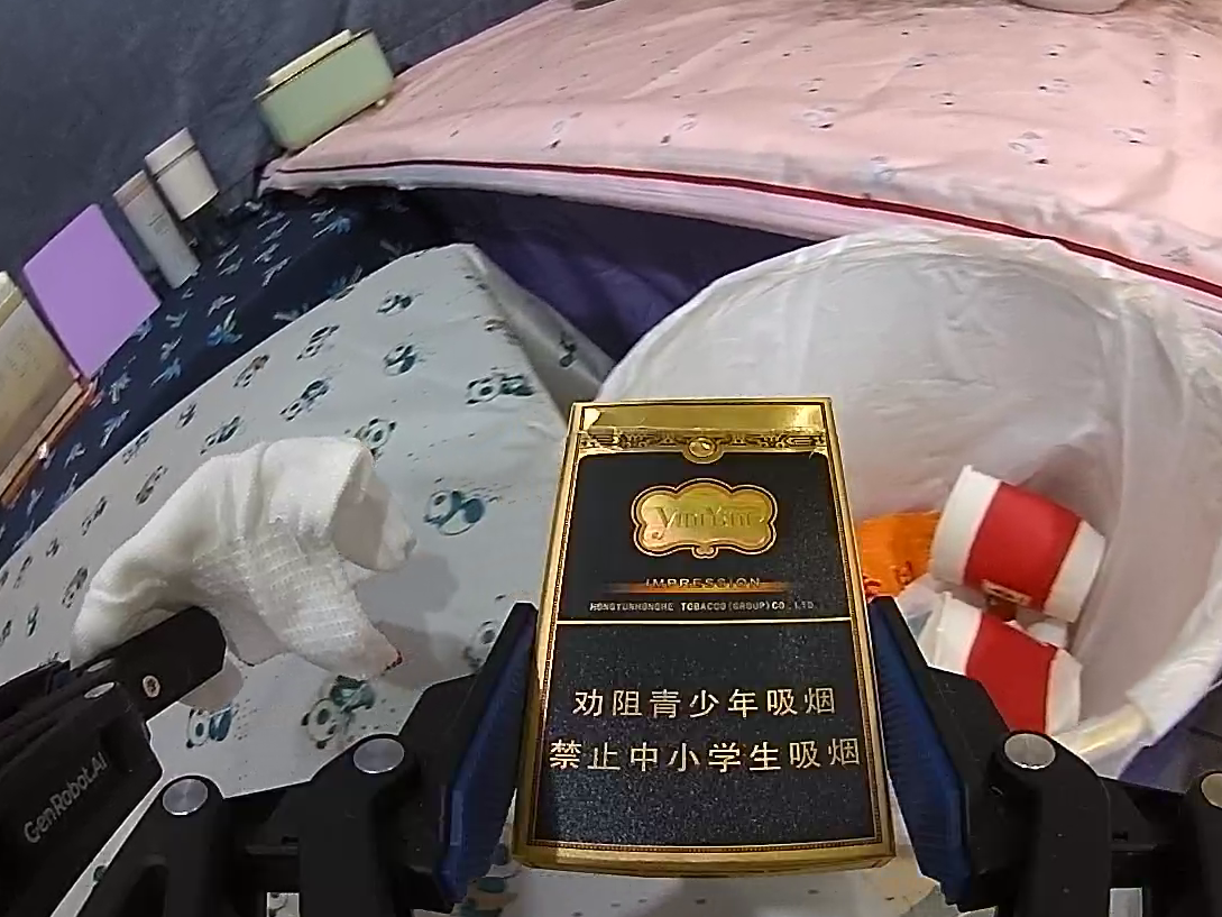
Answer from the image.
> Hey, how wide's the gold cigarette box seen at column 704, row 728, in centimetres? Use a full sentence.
The real-world width of the gold cigarette box seen at column 704, row 728 is close to 5.3 cm.
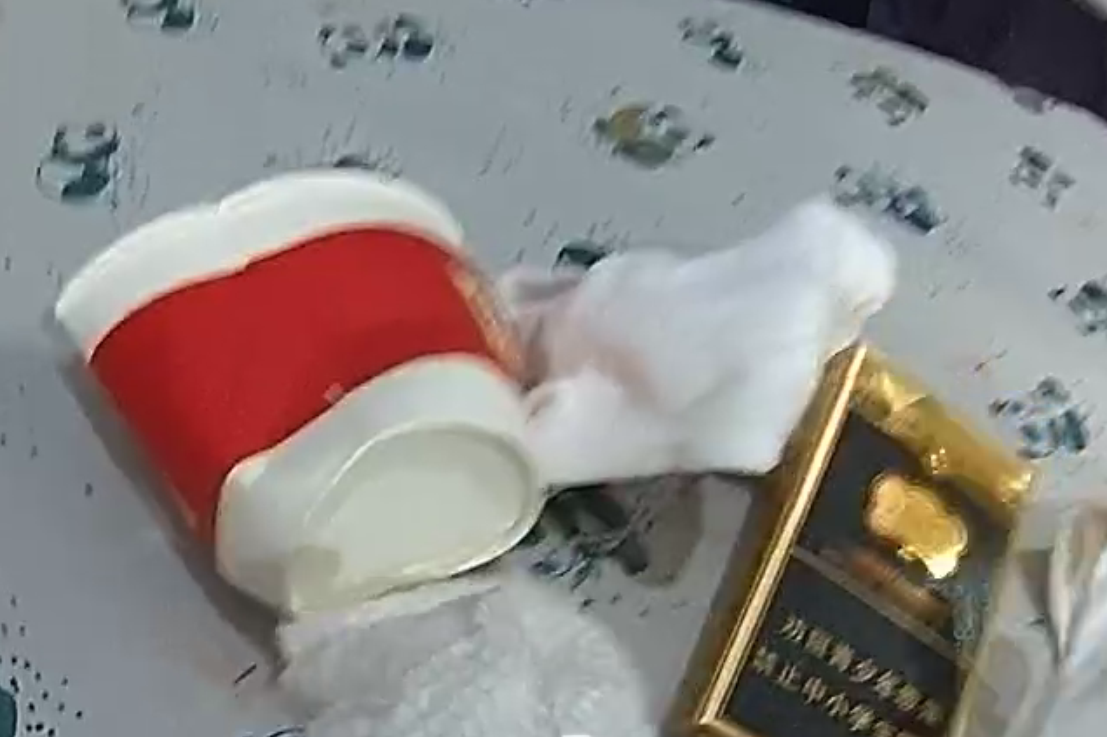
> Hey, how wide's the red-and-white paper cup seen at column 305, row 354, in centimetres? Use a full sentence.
The real-world width of the red-and-white paper cup seen at column 305, row 354 is close to 7.0 cm.
